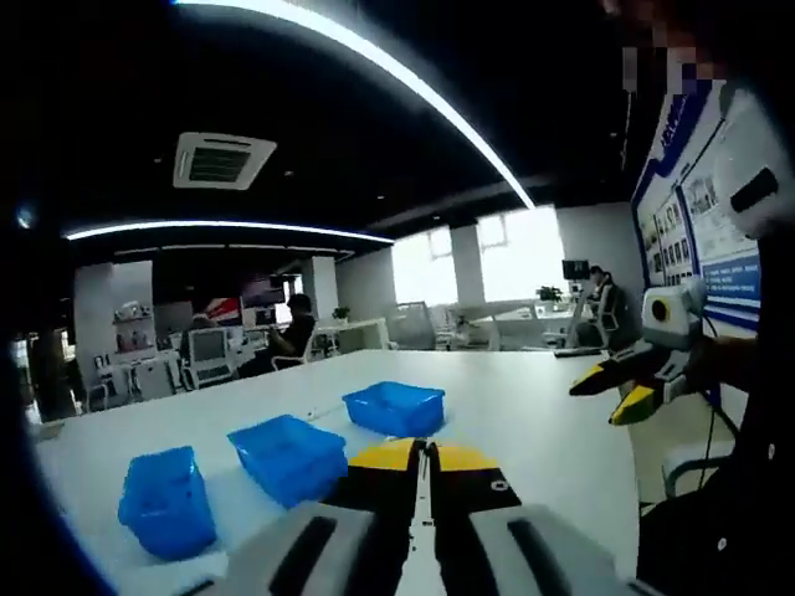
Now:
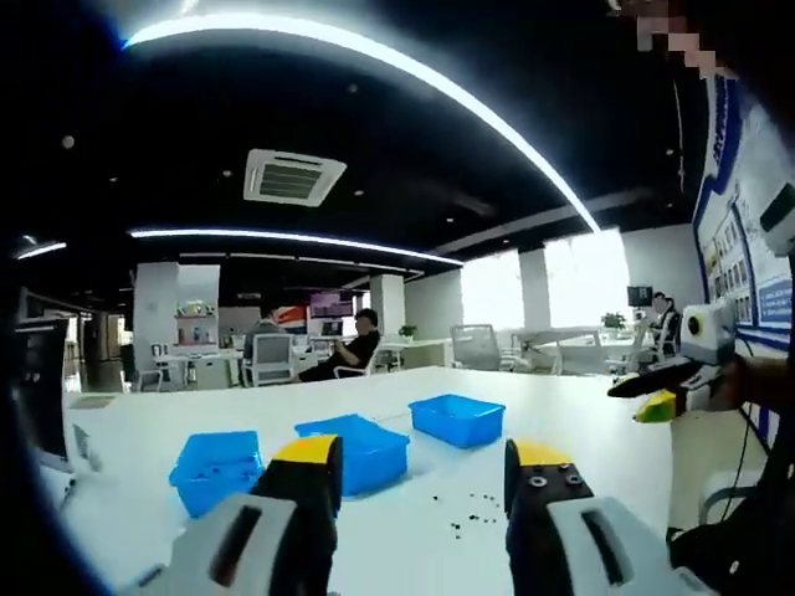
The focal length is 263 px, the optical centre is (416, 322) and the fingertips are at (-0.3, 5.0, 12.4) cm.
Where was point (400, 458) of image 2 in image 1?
[339, 462]
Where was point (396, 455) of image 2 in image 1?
[334, 458]
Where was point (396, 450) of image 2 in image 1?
[333, 453]
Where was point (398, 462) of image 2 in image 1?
[336, 466]
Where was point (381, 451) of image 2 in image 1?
[318, 456]
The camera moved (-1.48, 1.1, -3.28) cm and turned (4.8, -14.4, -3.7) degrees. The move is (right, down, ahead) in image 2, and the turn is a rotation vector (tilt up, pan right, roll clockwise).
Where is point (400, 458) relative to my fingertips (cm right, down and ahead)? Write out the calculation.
In image 1: (339, 462)
Lens distortion: too large to triangulate
Depth by eye ≈ 32.6 cm
Right of the camera ≈ -2.2 cm
Down from the camera ≈ 18.7 cm
Offset = (right, down, depth) − fingertips = (-2.2, 18.7, 32.6) − (-0.3, 5.0, 12.4) = (-1.9, 13.7, 20.2) cm
Between the fingers? no
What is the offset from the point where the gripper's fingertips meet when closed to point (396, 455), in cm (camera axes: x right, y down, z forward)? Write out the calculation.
In image 1: (334, 458)
Lens distortion: too large to triangulate
Depth by eye ≈ 32.1 cm
Right of the camera ≈ -2.6 cm
Down from the camera ≈ 17.8 cm
Offset = (right, down, depth) − fingertips = (-2.6, 17.8, 32.1) − (-0.3, 5.0, 12.4) = (-2.3, 12.8, 19.7) cm
Between the fingers? no
